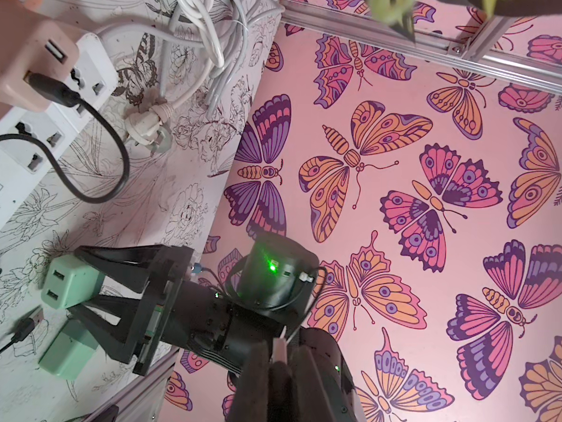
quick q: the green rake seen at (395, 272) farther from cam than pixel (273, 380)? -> Not found
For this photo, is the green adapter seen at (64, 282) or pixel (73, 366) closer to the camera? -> green adapter seen at (64, 282)
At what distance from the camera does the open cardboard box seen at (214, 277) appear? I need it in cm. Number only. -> Can't see any open cardboard box
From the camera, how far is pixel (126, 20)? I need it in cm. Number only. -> 28.1
